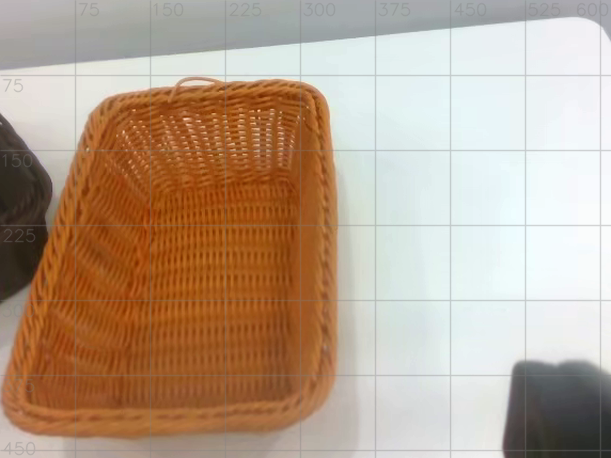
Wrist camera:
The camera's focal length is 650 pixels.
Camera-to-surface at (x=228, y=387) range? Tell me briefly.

439 millimetres.

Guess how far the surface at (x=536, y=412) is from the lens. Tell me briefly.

108 millimetres, roughly.

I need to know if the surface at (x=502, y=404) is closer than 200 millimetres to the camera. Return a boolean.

False

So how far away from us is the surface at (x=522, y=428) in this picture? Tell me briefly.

I'd estimate 116 millimetres.

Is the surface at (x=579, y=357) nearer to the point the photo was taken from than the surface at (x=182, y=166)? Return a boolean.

True

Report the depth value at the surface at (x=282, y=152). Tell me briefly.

Roughly 541 millimetres.

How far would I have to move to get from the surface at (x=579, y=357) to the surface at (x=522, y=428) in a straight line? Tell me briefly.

Looks like 357 millimetres.

